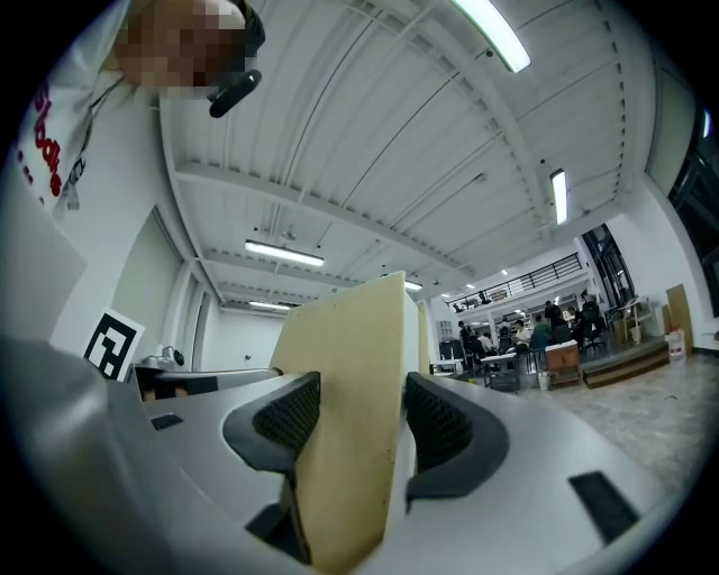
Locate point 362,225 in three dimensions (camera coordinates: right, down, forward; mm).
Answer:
(-30, -870, 2160)

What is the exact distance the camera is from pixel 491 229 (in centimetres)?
240.4

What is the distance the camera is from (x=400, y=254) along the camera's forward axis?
10.262ft

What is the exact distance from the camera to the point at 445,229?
8.130 ft

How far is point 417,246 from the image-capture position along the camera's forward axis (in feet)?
9.01

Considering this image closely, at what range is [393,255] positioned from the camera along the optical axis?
10.378 feet

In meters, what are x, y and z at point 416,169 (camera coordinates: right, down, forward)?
(0.554, -1.302, 1.534)

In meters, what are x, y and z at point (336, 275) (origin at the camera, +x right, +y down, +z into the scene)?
(-0.653, -0.337, 3.870)

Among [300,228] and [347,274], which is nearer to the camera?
[300,228]

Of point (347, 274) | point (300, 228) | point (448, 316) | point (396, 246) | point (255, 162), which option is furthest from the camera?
point (448, 316)

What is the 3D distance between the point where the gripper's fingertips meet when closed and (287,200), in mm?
2044

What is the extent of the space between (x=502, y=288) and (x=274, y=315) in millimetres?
6992

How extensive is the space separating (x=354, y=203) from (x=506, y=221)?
248.6cm

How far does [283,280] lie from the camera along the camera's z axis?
388.3cm

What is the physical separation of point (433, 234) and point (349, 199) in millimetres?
1478

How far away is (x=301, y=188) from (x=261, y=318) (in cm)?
456.6

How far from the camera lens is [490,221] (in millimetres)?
2234

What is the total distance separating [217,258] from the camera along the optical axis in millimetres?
2552

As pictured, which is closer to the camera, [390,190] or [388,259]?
[390,190]

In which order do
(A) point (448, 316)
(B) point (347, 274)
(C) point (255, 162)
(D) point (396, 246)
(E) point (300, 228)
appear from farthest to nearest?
(A) point (448, 316) > (B) point (347, 274) > (D) point (396, 246) > (E) point (300, 228) > (C) point (255, 162)

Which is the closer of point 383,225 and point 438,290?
point 383,225

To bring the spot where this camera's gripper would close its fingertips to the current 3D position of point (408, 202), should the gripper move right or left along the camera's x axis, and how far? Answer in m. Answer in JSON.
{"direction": "right", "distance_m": 0.571}

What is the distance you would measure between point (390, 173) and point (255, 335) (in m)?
5.49

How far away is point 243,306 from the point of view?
4502 mm

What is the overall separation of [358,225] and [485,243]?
8.173 ft

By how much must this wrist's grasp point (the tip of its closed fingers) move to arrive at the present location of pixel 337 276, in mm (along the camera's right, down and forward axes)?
(-632, -369, 3837)

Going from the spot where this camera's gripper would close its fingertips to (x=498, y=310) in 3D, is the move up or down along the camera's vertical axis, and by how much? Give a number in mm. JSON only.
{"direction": "down", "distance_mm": 556}
